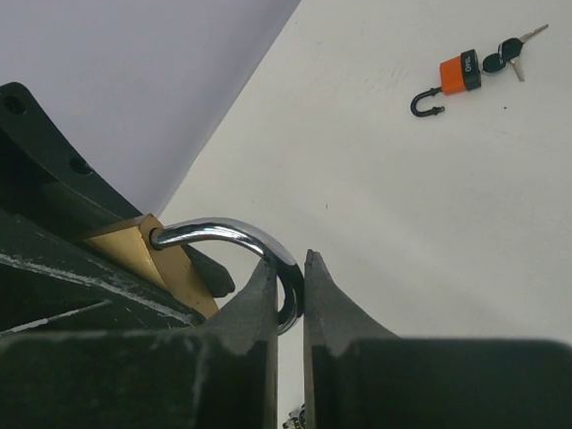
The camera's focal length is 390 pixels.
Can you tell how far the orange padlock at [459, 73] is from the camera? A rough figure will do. 0.45m.
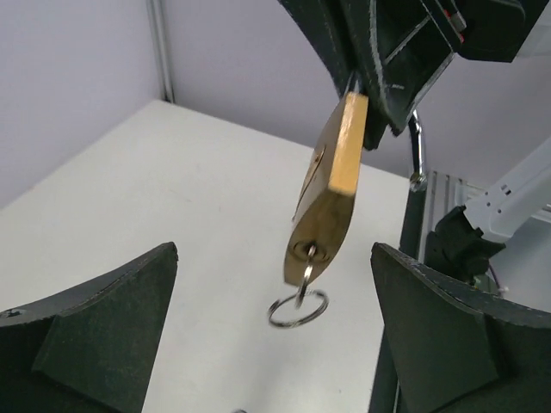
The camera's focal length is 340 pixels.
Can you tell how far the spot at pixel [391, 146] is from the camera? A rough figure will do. 0.80m.
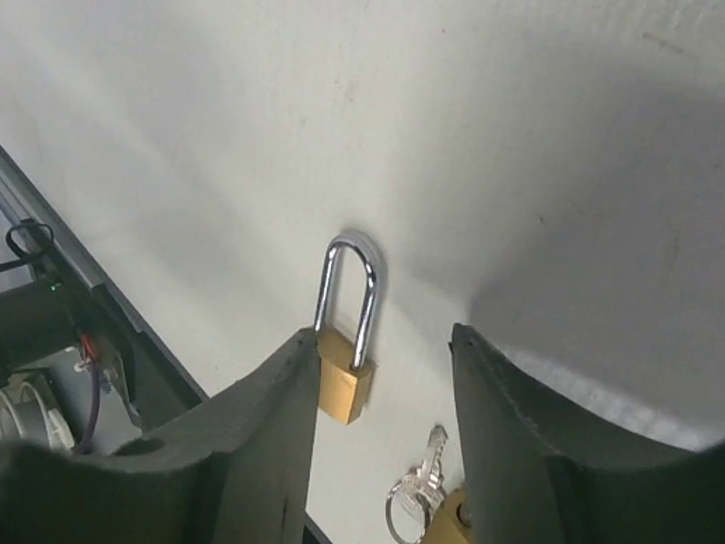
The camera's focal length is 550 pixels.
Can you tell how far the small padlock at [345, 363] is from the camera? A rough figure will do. 0.19m.
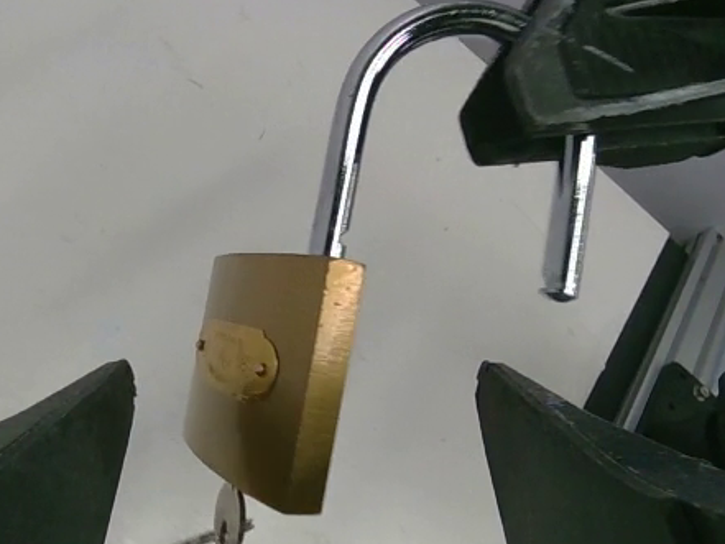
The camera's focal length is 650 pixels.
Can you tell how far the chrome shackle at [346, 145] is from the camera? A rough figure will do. 0.13m.
